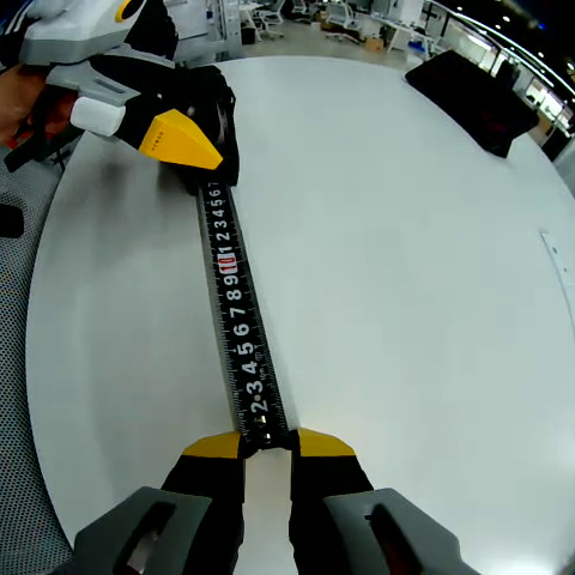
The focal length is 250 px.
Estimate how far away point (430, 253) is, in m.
0.160
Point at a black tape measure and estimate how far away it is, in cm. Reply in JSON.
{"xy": [254, 389], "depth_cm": 11.4}
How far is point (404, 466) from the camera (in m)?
0.118
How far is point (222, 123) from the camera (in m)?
0.137
